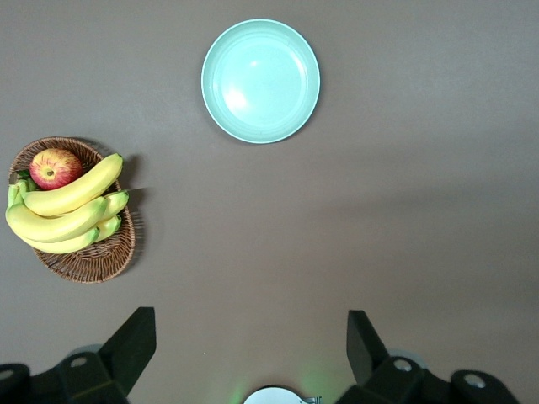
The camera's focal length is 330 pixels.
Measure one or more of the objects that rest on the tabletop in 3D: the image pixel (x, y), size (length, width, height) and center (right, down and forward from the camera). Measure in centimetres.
- turquoise plate: [260, 78]; [19.5, 19.5, 1.9]; [-1.5, -20.3, 56.1] cm

